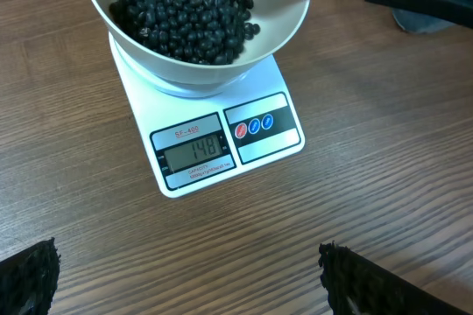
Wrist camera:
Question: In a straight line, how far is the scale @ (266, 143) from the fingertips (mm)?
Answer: 198

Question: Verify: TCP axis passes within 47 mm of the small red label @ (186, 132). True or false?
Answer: true

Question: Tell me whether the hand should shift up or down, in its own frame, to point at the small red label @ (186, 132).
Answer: down

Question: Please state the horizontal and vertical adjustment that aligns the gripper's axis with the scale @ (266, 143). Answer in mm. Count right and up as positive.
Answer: 68, -36

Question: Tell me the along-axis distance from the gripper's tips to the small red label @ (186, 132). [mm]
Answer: 173

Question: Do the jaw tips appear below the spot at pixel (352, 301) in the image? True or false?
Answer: false

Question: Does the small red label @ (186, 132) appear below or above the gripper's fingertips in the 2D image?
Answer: above

